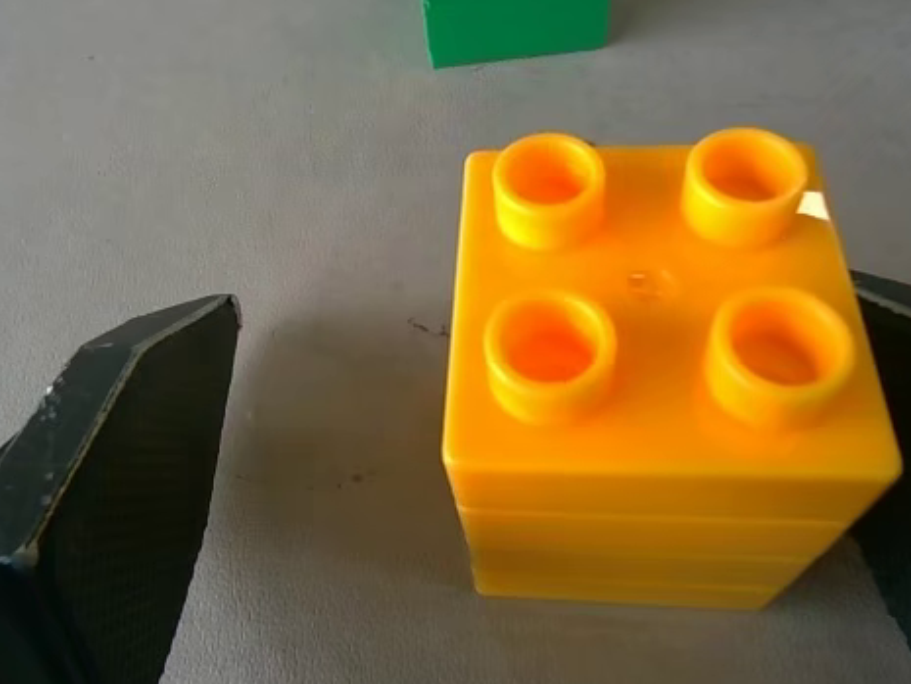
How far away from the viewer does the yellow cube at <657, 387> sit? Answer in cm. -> 6.4 cm.
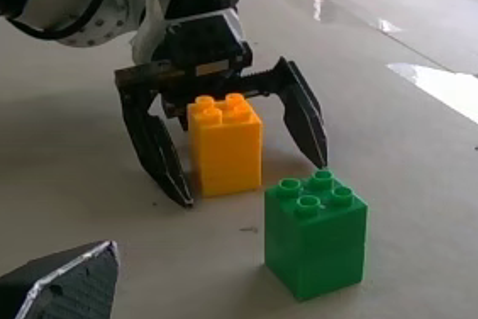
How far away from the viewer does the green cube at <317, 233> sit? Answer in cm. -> 26.4 cm.
